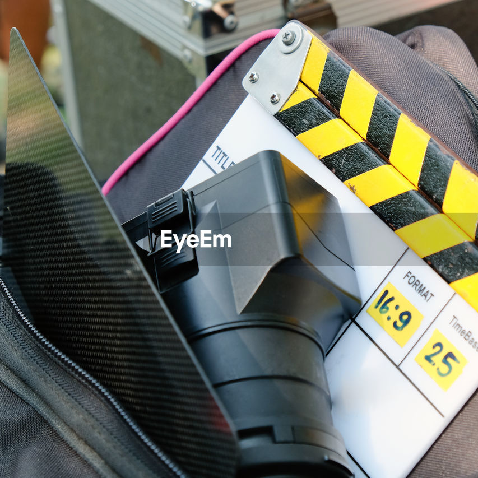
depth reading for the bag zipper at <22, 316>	0.64 m
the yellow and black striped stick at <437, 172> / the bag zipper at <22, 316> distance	0.30 m
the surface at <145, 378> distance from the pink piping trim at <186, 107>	0.32 m
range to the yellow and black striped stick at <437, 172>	0.65 m
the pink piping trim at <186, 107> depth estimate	0.82 m
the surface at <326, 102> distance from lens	0.72 m
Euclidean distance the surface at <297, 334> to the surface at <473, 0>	0.55 m
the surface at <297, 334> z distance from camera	0.61 m
